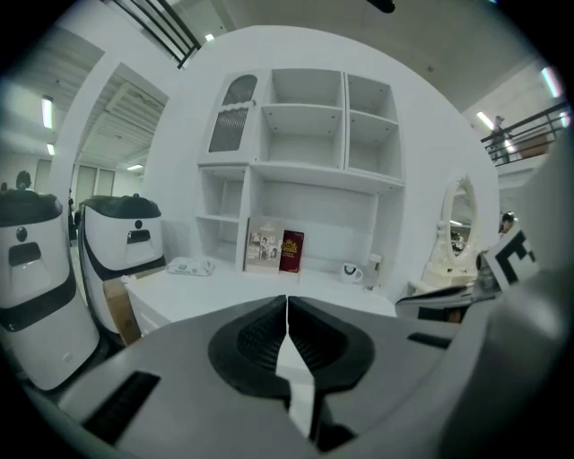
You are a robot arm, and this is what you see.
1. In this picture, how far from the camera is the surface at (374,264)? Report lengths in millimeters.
623 mm from the camera.
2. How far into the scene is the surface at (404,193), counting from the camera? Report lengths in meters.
It's about 0.48 m away.
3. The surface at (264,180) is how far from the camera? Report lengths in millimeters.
I'd say 793 mm.
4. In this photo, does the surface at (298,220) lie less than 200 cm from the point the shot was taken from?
yes
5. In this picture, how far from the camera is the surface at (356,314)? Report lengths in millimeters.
Depth: 70 mm.
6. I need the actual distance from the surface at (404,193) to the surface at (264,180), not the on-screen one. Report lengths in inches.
About 29 in.
